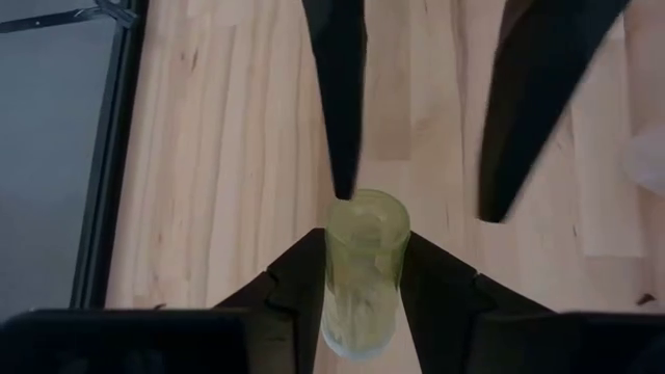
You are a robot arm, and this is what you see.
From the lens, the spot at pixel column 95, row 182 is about thirty-nine centimetres away.
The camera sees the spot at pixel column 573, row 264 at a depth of twenty-seven centimetres.
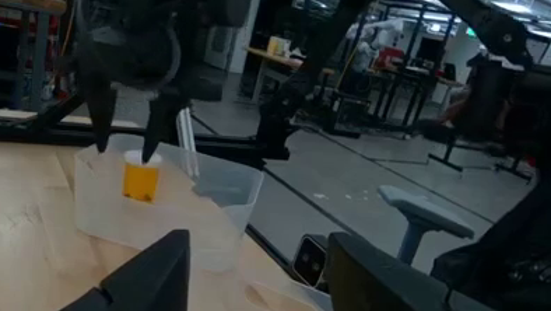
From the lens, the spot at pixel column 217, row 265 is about forty-seven centimetres away.
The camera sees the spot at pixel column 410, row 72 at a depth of four hundred forty-seven centimetres.
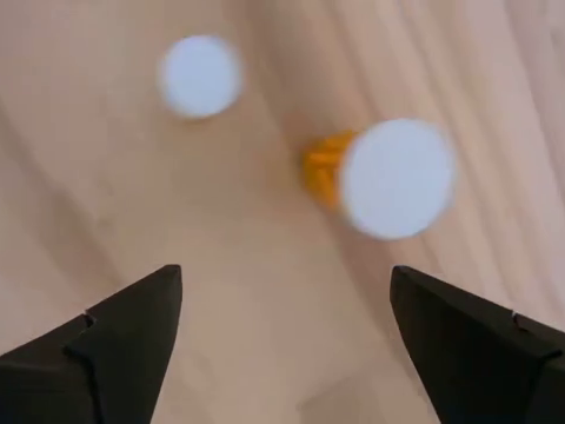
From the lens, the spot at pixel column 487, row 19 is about twenty-two centimetres away.
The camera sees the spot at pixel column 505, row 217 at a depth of twenty-six centimetres.
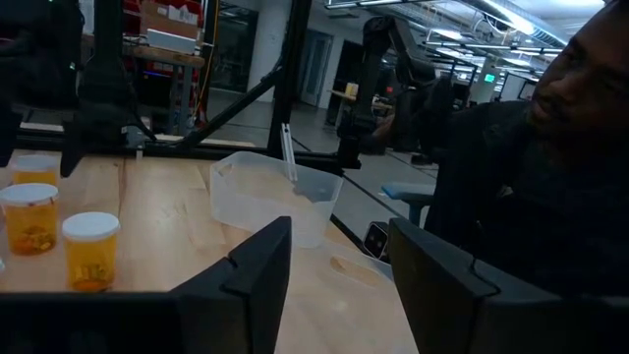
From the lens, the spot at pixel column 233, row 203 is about forty-eight centimetres away.
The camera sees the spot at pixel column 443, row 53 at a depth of four hundred seventy-nine centimetres.
